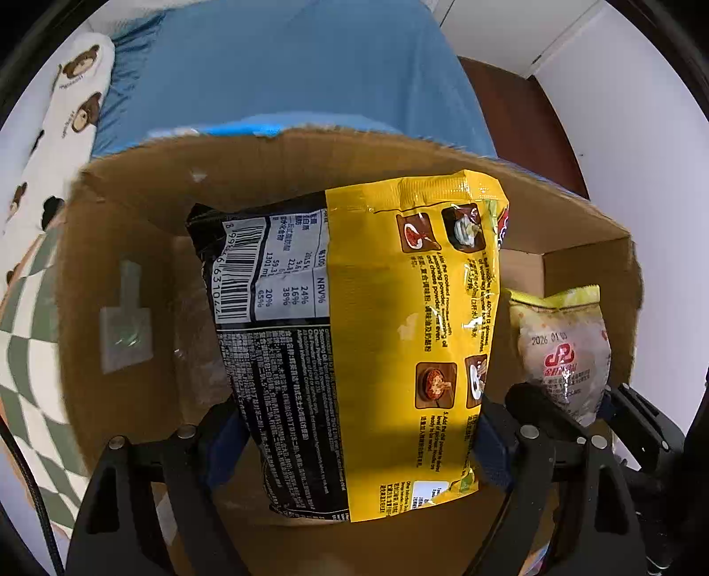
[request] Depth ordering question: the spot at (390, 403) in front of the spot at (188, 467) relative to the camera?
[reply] Nope.
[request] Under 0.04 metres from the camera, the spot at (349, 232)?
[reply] Nope.
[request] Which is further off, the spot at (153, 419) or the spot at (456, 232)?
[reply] The spot at (153, 419).
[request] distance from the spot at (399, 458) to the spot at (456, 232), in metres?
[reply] About 0.077 metres.
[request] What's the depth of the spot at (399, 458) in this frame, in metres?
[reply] About 0.081 metres.
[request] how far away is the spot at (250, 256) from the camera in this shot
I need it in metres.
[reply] About 0.080 metres.
